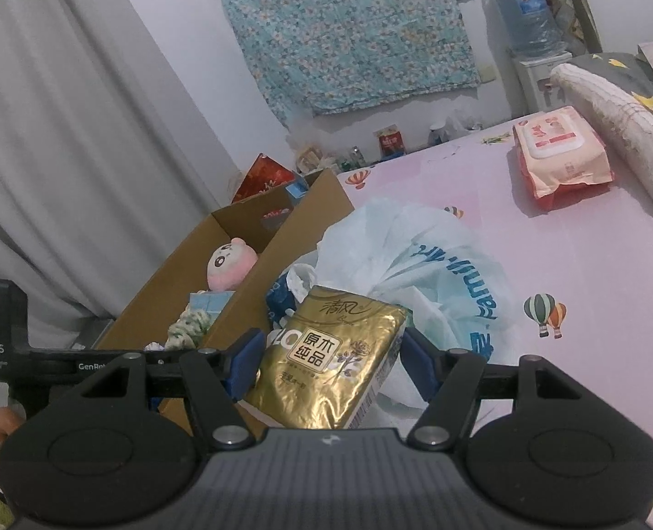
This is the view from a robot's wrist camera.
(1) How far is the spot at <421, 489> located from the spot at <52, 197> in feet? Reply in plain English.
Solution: Just about 5ft.
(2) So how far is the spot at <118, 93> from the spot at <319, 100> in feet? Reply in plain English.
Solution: Straight line: 4ft.
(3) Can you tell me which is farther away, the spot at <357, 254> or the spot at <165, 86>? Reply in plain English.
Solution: I think the spot at <165, 86>.
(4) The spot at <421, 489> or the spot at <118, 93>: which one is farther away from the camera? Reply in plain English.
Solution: The spot at <118, 93> is the farther one.
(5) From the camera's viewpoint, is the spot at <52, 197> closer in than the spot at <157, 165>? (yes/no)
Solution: yes
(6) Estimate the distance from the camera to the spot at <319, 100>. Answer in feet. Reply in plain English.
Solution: Around 6ft.
